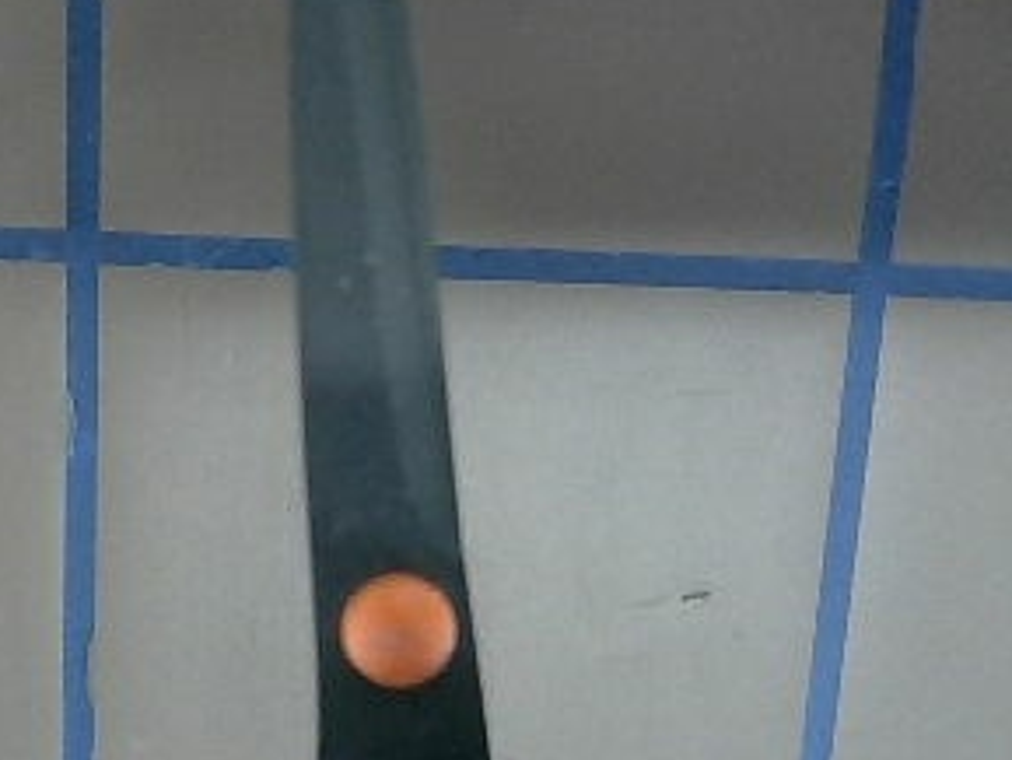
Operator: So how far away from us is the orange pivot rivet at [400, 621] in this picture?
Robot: 14.9 cm
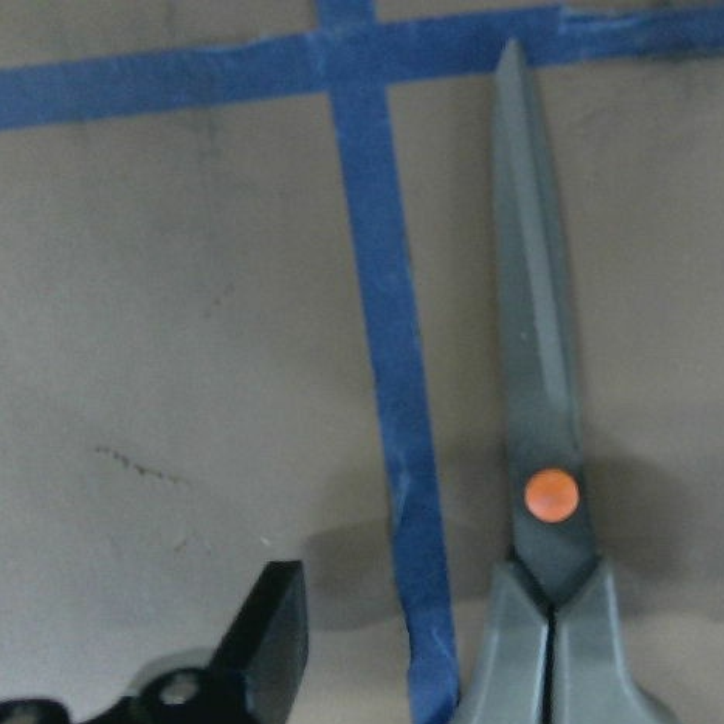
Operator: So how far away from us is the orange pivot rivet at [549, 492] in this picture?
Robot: 13.6 cm
